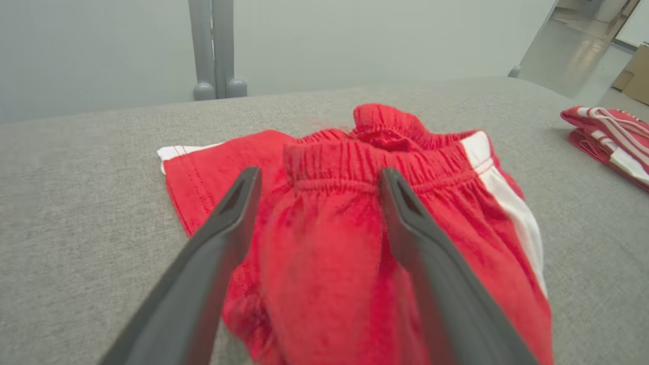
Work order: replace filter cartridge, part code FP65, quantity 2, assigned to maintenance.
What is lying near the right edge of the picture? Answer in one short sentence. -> It is a folded red and white piece of fabric.
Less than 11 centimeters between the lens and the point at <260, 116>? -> no
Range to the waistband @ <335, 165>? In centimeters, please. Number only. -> 11.6
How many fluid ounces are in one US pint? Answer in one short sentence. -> One US pint is 16 US fluid ounces.
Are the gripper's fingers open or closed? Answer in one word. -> Open
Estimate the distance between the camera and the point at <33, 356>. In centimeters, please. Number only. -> 11.7
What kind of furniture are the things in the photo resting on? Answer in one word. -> Table
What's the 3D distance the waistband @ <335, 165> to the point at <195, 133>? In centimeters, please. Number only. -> 17.5
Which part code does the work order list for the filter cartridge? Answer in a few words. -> Part code FP65
